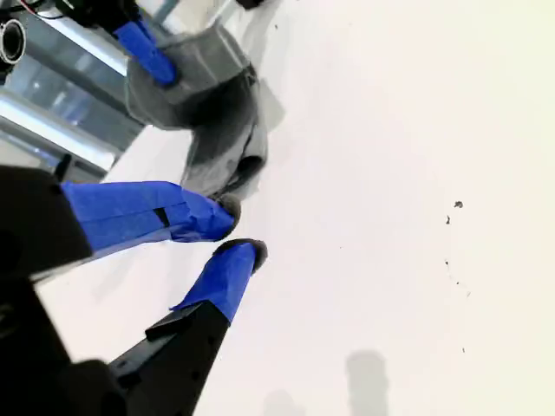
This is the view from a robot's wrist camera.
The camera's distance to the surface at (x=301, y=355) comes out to 8.5 inches.
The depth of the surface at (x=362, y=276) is 8.5 inches.
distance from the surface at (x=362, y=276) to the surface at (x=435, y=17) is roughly 8.4 inches
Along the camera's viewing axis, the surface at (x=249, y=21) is 25.6 inches out.
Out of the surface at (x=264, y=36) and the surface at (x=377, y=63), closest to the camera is the surface at (x=377, y=63).
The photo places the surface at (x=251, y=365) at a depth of 9.4 inches.
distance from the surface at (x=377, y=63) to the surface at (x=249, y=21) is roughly 15.9 inches
